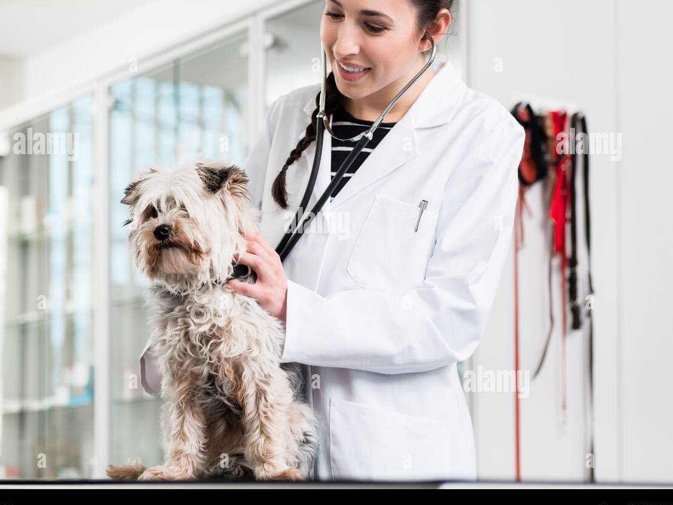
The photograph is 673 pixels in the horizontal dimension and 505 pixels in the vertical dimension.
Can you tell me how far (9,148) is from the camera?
4.32m

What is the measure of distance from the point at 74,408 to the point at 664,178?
3.04 m

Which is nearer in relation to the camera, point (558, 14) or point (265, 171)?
point (265, 171)

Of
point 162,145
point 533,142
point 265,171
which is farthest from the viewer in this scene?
point 162,145

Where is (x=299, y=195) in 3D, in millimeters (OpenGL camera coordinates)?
(-54, 83, -1115)

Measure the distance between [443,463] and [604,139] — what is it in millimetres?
2118

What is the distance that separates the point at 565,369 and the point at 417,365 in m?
1.90

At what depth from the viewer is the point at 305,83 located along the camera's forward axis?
2.87m

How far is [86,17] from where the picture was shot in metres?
4.23

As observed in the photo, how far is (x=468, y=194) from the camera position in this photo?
1045 mm

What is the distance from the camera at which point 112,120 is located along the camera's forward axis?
3522mm

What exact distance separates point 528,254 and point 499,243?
1675 millimetres

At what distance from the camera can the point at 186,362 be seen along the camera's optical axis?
88cm

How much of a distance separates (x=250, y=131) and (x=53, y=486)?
2398mm

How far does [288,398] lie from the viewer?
903 millimetres

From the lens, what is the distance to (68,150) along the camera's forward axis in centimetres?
399

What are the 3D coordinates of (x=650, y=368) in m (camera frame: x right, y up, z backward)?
(1.17, -0.43, -2.88)

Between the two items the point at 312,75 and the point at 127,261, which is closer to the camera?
the point at 312,75

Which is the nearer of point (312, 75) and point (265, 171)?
point (265, 171)

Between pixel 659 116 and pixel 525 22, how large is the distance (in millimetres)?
731

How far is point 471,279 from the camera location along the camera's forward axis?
981mm

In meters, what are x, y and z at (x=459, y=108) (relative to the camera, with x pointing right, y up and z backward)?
(0.18, 0.22, -1.15)
